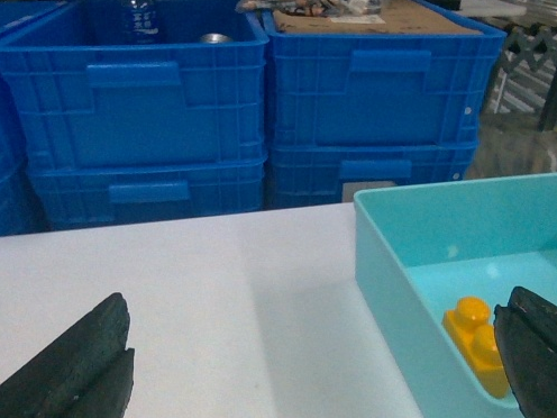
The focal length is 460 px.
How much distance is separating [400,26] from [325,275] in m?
0.44

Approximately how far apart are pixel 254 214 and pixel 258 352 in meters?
0.22

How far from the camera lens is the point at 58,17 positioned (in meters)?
0.69

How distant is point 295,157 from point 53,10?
0.46m

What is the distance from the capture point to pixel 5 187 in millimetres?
550

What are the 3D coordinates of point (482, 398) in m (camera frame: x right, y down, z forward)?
(0.108, 0.101, 0.243)

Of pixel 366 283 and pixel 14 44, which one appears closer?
pixel 366 283

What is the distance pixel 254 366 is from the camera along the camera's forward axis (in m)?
0.39

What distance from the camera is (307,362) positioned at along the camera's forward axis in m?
0.39

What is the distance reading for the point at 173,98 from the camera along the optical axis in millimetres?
545

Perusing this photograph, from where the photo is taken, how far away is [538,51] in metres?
1.62

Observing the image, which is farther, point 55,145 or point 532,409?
point 55,145

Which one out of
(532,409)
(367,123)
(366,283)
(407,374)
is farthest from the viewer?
(367,123)

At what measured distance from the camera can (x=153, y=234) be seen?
55.2 cm

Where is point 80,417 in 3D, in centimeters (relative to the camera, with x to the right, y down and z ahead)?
(-3.5, 3.7, 8.0)

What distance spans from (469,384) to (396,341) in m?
0.12

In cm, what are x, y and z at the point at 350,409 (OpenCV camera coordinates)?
(5.5, 15.4, 35.1)

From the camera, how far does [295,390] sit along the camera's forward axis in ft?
1.20

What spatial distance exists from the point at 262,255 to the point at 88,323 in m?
0.43

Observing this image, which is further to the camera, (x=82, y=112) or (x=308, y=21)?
(x=308, y=21)

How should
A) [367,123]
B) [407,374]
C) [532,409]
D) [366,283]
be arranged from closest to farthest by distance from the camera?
1. [532,409]
2. [407,374]
3. [366,283]
4. [367,123]

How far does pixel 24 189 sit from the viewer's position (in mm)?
587

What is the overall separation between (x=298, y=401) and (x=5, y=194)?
43.5cm
